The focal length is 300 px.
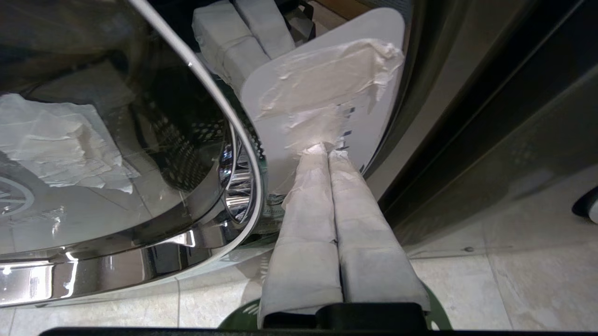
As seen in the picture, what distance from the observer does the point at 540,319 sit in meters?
0.62

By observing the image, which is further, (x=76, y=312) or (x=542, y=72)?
(x=76, y=312)

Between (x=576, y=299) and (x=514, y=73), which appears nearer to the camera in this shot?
(x=514, y=73)

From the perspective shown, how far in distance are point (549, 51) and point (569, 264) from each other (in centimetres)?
75.0

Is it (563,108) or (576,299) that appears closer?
(563,108)

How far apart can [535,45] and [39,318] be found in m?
0.89

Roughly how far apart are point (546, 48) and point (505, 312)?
2.192 feet

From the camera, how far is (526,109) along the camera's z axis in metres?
0.18

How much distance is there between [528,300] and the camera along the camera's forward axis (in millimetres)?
634

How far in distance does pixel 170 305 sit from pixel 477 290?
2.136 ft

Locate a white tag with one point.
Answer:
[327,84]

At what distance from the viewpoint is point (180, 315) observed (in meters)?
0.62

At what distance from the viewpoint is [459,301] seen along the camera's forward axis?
0.63m

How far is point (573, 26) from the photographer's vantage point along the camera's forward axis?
137mm

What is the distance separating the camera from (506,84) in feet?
0.58

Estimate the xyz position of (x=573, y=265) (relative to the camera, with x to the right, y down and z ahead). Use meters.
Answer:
(0.609, 0.210, 0.665)

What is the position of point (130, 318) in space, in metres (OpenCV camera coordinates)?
(-0.347, 0.304, 0.615)

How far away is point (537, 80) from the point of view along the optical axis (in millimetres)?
165
